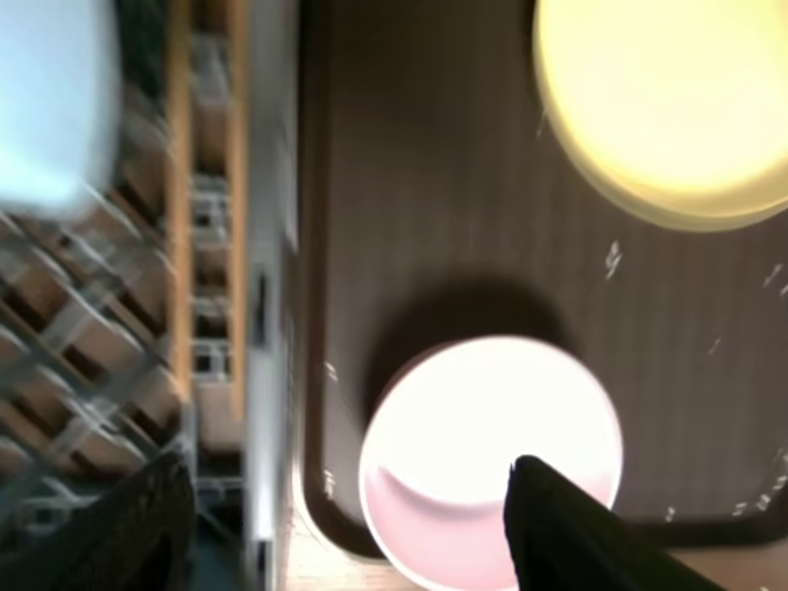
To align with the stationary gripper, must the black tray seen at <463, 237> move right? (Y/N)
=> N
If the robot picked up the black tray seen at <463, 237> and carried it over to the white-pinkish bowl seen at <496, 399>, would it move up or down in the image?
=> down
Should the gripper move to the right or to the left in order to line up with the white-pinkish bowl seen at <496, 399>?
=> right
